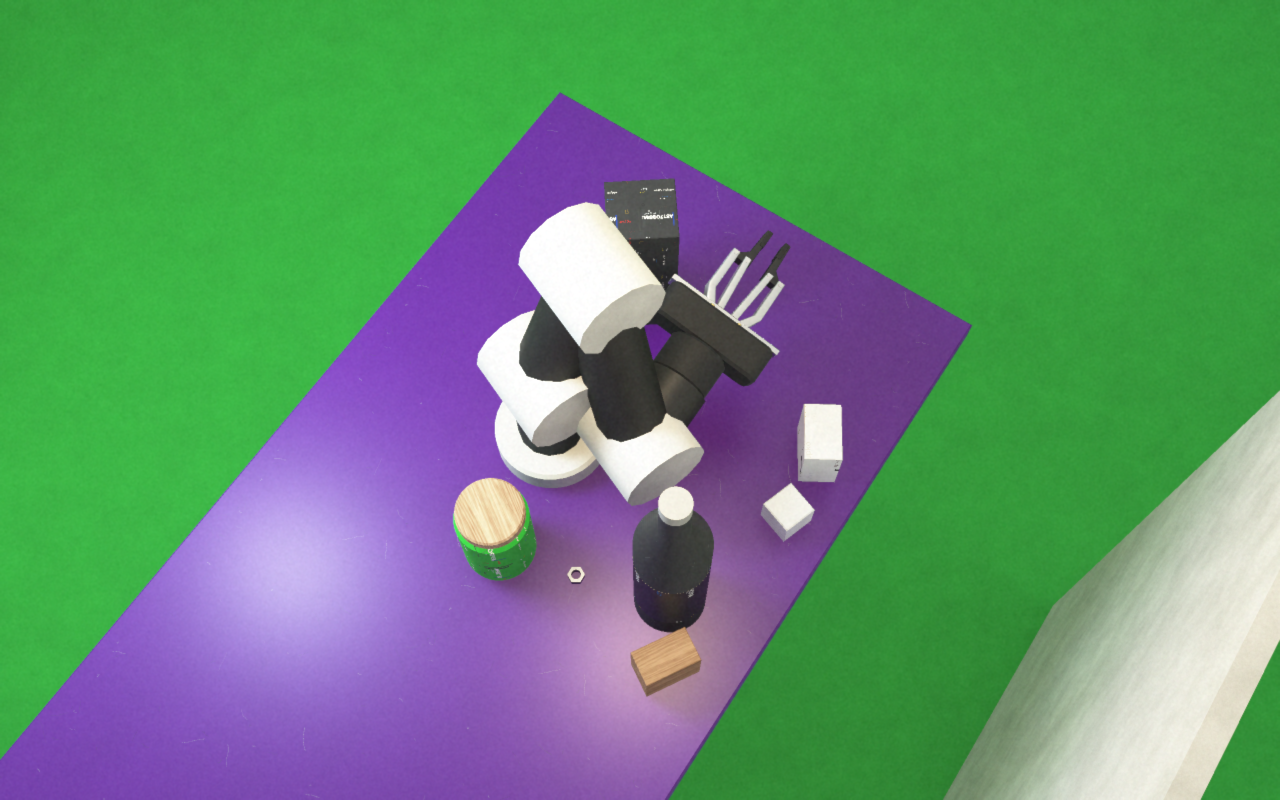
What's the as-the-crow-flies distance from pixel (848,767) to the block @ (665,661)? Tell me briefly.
Best guess: 76cm.
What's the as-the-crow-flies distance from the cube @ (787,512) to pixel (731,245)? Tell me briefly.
Best guess: 35cm.
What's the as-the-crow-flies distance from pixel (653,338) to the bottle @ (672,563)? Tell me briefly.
Best guess: 39cm.
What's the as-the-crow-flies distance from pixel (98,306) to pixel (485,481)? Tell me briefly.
Best guess: 124cm.
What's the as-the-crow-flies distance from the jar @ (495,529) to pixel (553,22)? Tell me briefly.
Best guess: 146cm.
